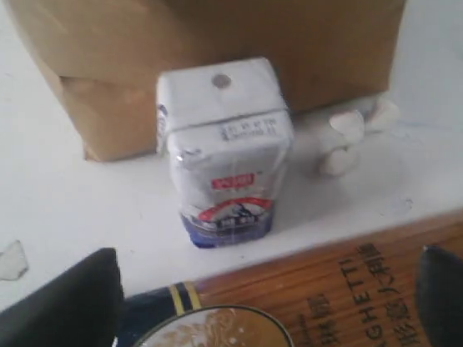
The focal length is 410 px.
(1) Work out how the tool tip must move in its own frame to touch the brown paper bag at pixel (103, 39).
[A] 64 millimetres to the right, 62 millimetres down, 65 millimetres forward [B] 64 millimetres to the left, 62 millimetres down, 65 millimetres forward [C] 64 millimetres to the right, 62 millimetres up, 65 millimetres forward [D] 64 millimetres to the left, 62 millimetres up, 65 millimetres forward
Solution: D
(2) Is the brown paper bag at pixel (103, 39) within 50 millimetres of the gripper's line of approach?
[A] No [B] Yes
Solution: A
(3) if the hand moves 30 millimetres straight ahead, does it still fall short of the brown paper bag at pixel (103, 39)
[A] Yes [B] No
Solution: A
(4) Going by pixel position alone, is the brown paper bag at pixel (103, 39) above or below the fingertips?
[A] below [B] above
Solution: B
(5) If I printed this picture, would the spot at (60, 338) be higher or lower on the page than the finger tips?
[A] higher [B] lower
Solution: B
